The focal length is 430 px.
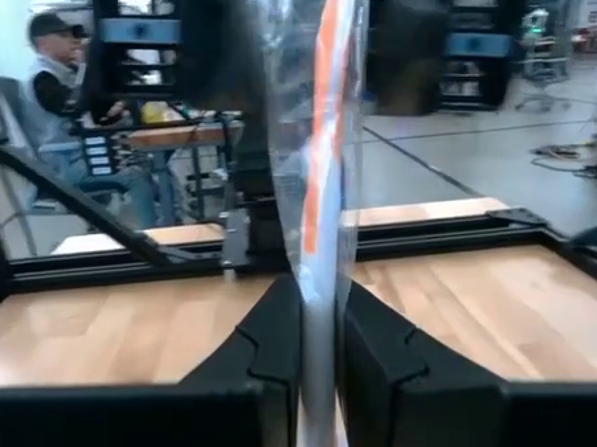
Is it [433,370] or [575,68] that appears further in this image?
[575,68]

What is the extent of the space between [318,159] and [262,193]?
1.414ft

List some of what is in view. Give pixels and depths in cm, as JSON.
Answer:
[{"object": "wrapped brush", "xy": [321, 184], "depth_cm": 9.5}]

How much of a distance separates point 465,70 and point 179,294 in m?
0.427

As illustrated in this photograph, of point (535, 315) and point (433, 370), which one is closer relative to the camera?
point (433, 370)

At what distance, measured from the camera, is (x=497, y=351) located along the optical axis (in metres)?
0.397

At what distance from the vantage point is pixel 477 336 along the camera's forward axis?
41.8cm

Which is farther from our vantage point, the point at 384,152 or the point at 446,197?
the point at 384,152

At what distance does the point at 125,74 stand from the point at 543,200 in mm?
3322

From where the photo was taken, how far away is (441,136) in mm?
5059

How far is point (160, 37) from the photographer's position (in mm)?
173

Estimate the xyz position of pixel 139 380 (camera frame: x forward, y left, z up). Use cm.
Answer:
(38.2, 14.4, -14.2)

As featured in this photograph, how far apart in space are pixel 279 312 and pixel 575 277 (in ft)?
1.758

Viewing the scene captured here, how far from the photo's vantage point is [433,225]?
621 mm

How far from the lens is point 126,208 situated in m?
2.057

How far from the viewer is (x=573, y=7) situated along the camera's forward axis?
5.234 metres

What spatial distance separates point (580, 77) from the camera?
5.378 metres

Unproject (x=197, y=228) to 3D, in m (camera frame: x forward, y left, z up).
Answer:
(0.712, 0.169, -0.007)
